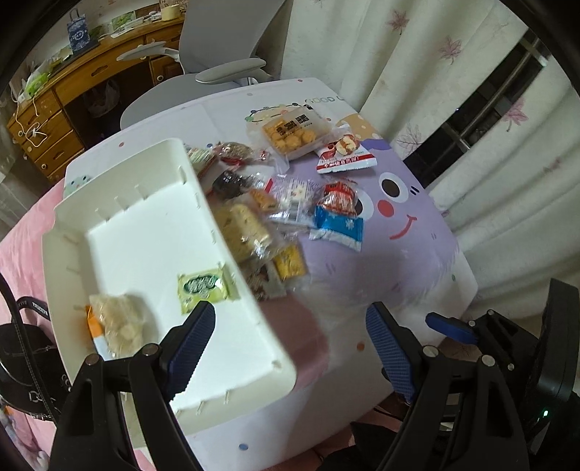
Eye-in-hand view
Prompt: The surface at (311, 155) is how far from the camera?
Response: about 14.8 in

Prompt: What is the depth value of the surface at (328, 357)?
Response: about 10.1 in

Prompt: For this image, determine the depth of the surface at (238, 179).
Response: about 12.3 in

